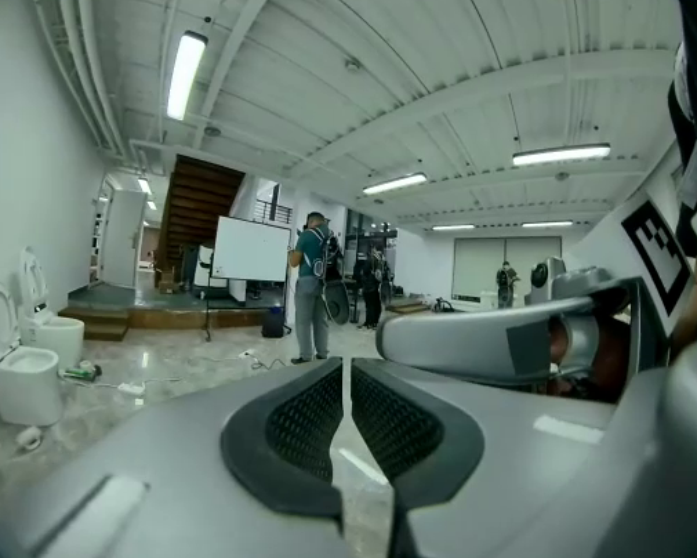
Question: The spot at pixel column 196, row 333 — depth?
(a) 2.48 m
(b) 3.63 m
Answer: a

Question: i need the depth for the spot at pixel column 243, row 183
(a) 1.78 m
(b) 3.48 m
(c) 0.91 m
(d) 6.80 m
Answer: b

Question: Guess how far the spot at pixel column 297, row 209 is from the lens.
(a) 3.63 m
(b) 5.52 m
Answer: a

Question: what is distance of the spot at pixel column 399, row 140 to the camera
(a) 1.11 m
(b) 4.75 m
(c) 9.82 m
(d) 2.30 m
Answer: d

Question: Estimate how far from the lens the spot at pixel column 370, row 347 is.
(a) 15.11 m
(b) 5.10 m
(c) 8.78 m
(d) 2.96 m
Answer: d

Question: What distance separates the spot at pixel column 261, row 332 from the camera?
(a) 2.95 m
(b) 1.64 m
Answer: a

